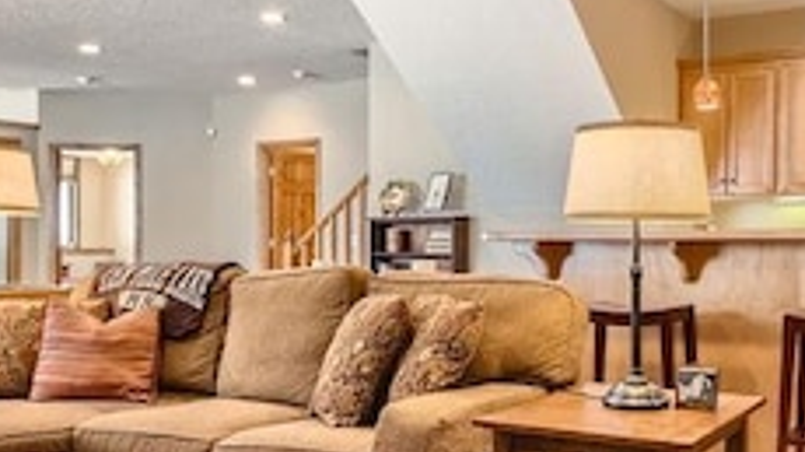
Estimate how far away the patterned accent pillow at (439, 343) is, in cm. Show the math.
Opposite edges: (477, 302), (388, 403)
Actual span ~ 38.3 cm
Span in pixels = sqrt((477 - 388)**2 + (403 - 302)**2) = 135 px
Focal length ~ 990 px
Distance from the camera = focal length * actual span / span in pixels = 990 * 38.3 / 135 = 280.9 cm
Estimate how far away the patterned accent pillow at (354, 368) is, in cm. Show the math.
Opposite edges: (392, 295), (331, 427)
Actual span ~ 42.3 cm
Span in pixels = sqrt((392 - 331)**2 + (427 - 295)**2) = 145 px
Distance from the camera = focal length * actual span / span in pixels = 990 * 42.3 / 145 = 288.8 cm
